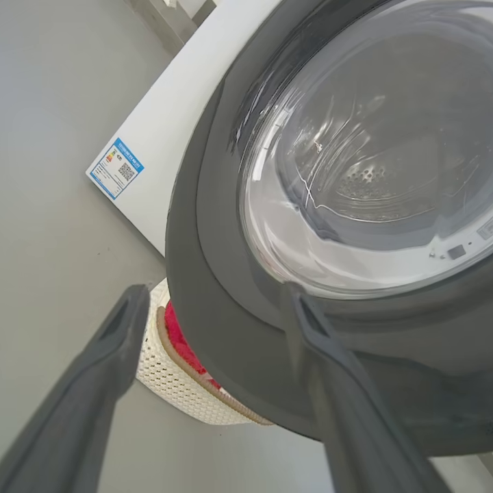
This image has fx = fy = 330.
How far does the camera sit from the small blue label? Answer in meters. approximately 0.606m
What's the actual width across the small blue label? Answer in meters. approximately 0.068m
